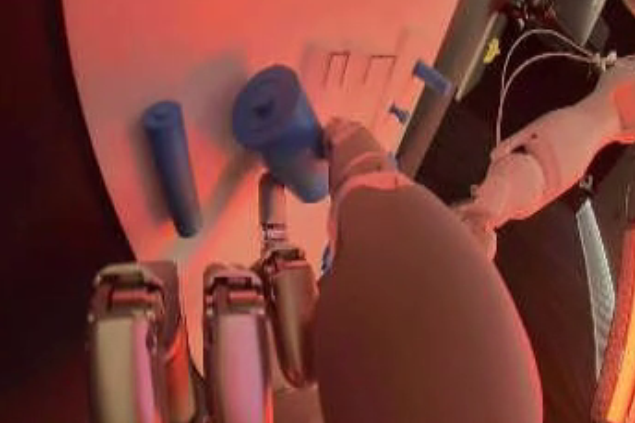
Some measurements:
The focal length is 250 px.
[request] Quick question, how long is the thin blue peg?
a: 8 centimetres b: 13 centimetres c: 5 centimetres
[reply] c: 5 centimetres
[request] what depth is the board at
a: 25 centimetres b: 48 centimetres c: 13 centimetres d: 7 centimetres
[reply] d: 7 centimetres
